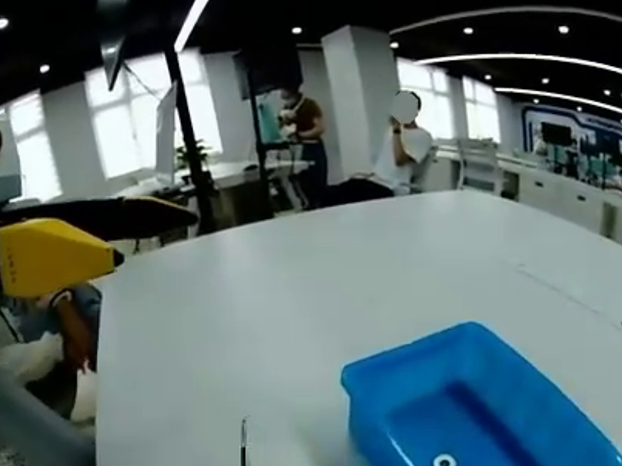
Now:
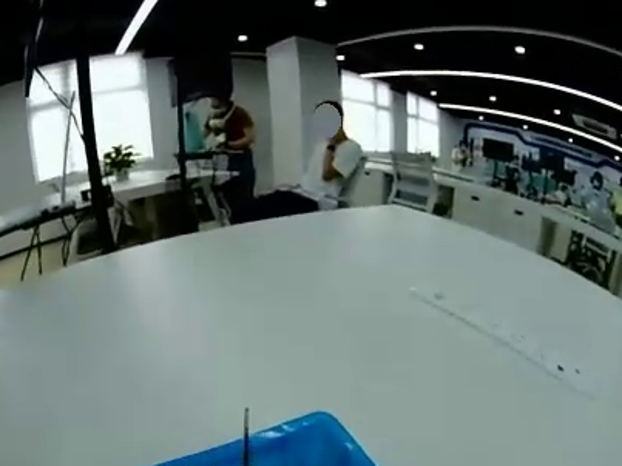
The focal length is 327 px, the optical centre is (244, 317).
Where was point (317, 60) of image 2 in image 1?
[372, 49]
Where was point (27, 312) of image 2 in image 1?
[155, 280]
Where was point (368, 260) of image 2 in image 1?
[459, 235]
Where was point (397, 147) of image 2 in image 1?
[459, 133]
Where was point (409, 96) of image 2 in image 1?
[465, 81]
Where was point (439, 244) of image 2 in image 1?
[515, 224]
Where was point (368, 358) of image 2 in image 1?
[479, 307]
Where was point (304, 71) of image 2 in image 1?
[361, 60]
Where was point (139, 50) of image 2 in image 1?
[196, 46]
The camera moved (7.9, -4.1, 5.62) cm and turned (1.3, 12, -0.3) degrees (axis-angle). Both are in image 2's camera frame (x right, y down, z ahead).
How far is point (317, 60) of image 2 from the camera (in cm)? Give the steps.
In image 1: (372, 49)
Lens distortion: too large to triangulate
Depth by eye ≈ 284.6 cm
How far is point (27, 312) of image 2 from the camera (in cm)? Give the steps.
In image 1: (155, 280)
Lens distortion: too large to triangulate
Depth by eye ≈ 40.5 cm
